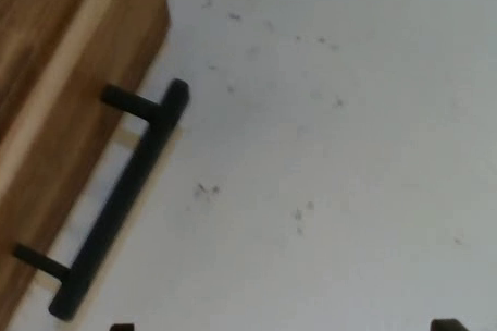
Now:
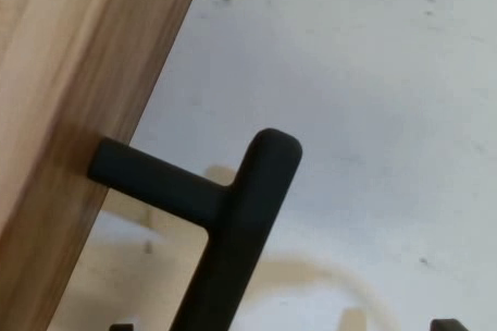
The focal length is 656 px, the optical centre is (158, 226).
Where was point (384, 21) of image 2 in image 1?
[432, 111]
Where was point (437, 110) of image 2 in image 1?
[463, 156]
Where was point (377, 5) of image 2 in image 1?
[428, 104]
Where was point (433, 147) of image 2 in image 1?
[461, 175]
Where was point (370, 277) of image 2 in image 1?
[426, 241]
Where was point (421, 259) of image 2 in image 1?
[455, 233]
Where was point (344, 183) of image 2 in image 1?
[411, 193]
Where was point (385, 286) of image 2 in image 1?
[435, 247]
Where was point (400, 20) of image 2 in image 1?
[441, 111]
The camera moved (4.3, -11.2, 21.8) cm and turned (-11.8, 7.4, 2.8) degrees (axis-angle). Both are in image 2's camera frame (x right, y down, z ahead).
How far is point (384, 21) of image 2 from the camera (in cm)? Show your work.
Match in image 1: (432, 111)
Lens distortion: small
With the camera's turn undone = (432, 111) rotated by (11.8, -7.4, -2.8) degrees = (341, -39)
Parallax in y = -39 - 21 = -60 px
Pixels from centre = -39 - 226 = -265 px
Depth = (focal length * move down - pixels from centre * move ahead) / parallax = (656 * (-11.2) - (-265) * 21.8) / (-60) = (-7347.2 - (-5777)) / (-60) = -1570.2 / (-60) = 26.2 cm
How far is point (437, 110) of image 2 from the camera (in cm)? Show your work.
Match in image 1: (463, 156)
Lens distortion: small
With the camera's turn undone = (463, 156) rotated by (11.8, -7.4, -2.8) degrees = (369, 8)
Parallax in y = 8 - 110 = -102 px
Pixels from centre = 8 - 226 = -218 px
Depth = (focal length * move down - pixels from centre * move ahead) / parallax = (656 * (-11.2) - (-218) * 21.8) / (-102) = (-7347.2 - (-4752.4)) / (-102) = -2594.8 / (-102) = 25.4 cm
